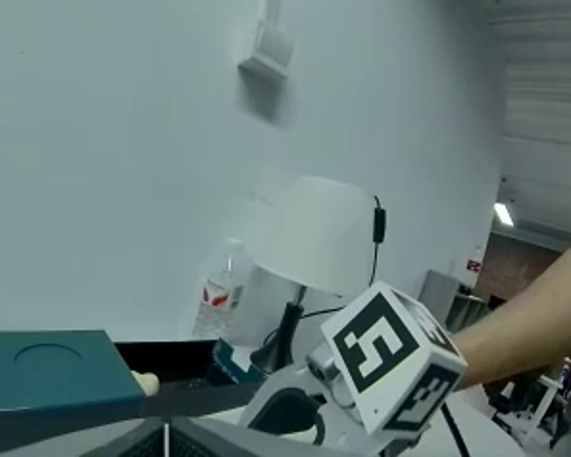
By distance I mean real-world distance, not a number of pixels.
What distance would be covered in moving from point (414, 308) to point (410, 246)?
935mm

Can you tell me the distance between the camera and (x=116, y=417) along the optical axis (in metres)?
0.22

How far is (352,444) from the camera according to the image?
0.616 ft

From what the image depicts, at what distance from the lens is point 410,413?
0.17 m

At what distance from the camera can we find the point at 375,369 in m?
0.18

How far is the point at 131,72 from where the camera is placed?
0.39 meters

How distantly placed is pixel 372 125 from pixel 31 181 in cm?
78.5

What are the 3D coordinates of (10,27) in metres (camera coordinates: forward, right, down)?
(0.256, -0.341, -0.318)

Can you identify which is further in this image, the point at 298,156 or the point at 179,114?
the point at 298,156

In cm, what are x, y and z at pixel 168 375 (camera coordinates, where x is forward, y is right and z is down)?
(42.5, -18.5, 25.2)

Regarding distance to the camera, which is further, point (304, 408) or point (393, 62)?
point (393, 62)

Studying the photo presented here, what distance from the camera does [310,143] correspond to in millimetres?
660

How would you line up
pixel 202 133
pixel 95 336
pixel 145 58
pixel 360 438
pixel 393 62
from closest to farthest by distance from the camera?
1. pixel 360 438
2. pixel 95 336
3. pixel 145 58
4. pixel 202 133
5. pixel 393 62

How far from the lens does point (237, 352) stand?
1.875ft

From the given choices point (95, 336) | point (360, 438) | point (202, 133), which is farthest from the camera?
point (202, 133)

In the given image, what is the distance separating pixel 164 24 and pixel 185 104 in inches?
5.58

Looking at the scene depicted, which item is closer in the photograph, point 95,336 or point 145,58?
point 95,336

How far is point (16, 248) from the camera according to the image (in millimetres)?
298

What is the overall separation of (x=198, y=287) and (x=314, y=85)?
19.39 inches

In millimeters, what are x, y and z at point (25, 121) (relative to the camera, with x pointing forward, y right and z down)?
(293, -340, -173)

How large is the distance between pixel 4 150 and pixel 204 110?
12.90 inches

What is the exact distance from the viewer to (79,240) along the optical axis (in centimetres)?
36.6

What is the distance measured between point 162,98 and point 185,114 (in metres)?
0.05
